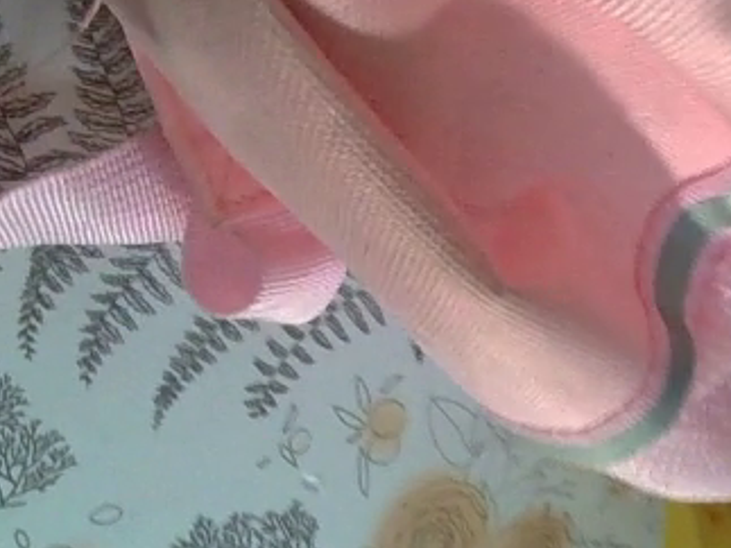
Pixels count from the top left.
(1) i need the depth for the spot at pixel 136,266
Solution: 18.7 cm
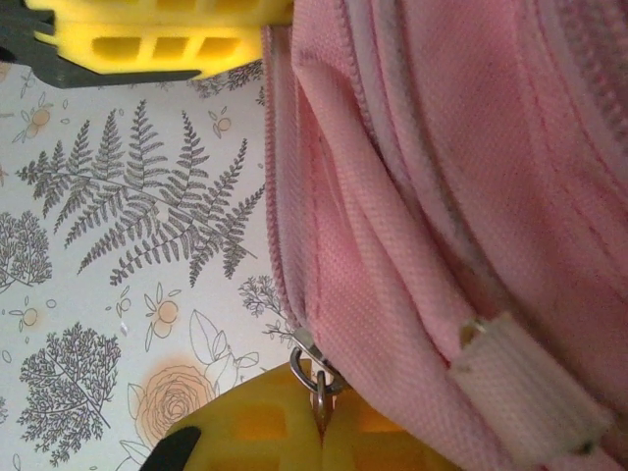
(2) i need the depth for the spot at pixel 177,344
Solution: 17.8 cm
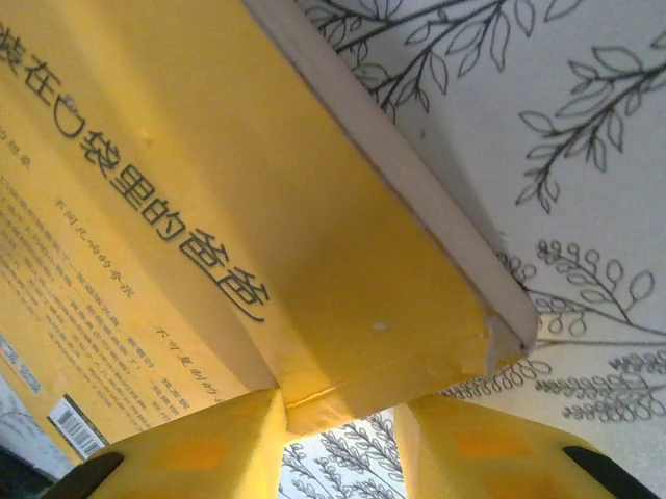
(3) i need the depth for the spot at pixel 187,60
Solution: 6.9 cm
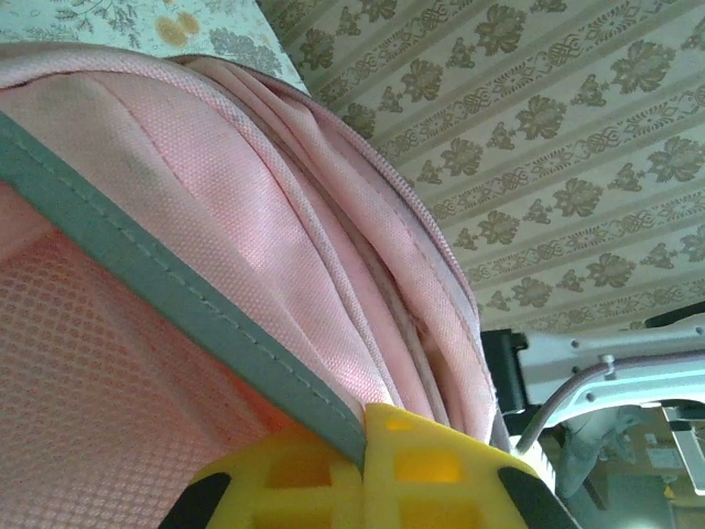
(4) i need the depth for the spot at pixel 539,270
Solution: 76.4 cm
